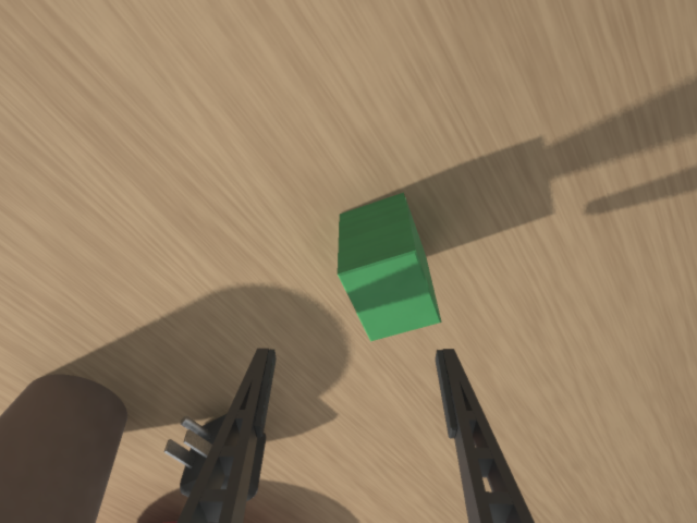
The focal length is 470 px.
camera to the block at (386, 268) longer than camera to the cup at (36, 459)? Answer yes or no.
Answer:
No
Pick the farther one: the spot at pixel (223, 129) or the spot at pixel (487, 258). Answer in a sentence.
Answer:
Between the spot at pixel (223, 129) and the spot at pixel (487, 258), the more distant from the lens is the spot at pixel (487, 258).
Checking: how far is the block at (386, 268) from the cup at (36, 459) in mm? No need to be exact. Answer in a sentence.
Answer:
Between the block at (386, 268) and the cup at (36, 459), the distance is 162 mm.
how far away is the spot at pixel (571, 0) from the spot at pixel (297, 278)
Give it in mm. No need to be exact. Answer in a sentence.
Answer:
The segment joining the spot at pixel (297, 278) and the spot at pixel (571, 0) has a length of 129 mm.
